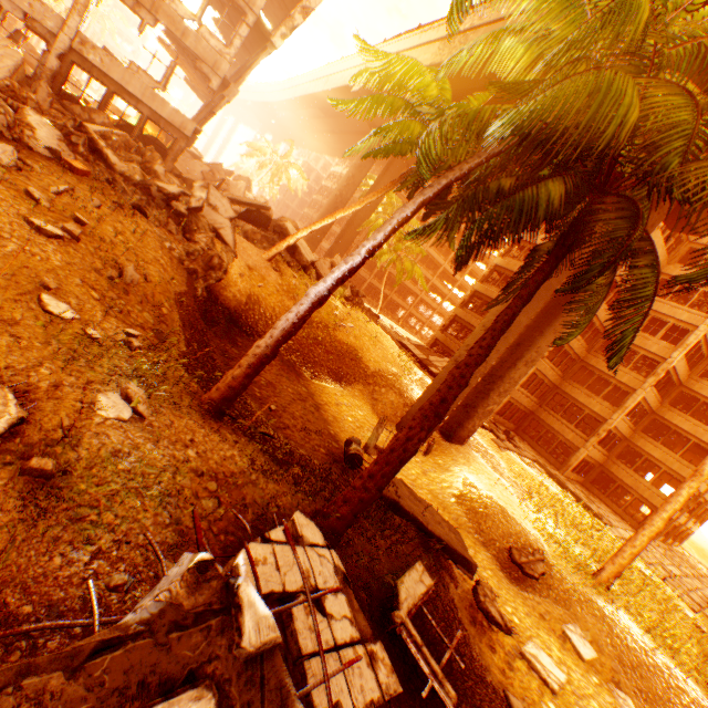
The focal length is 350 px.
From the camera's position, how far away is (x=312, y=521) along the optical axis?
5008 millimetres

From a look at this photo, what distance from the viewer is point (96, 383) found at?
4504 millimetres

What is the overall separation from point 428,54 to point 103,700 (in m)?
29.7

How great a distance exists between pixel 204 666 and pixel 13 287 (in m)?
5.33

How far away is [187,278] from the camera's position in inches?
442

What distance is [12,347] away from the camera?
4043 mm

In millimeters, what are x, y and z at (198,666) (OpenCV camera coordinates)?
(-872, 1753, 1985)

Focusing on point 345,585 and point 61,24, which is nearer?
point 345,585

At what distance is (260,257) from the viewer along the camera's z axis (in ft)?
57.6

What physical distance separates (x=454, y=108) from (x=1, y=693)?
13776 mm

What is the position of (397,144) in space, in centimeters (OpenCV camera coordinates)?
(148, -711, 1201)

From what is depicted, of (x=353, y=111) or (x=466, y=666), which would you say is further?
(x=353, y=111)

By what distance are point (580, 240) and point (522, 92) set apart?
11.8ft

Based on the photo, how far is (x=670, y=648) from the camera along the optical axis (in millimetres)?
12055

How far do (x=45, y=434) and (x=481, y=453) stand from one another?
19724 millimetres

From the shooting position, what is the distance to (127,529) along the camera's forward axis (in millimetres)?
3404

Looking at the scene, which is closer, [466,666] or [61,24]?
[466,666]

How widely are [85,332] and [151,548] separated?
3360 millimetres

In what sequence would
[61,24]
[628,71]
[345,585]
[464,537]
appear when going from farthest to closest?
[61,24], [464,537], [628,71], [345,585]

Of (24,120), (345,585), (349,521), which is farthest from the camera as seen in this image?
(24,120)

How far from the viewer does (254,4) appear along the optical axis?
1552cm

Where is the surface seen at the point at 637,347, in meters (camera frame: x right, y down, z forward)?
(22.27, -0.48, 27.78)

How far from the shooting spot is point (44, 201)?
7000 millimetres
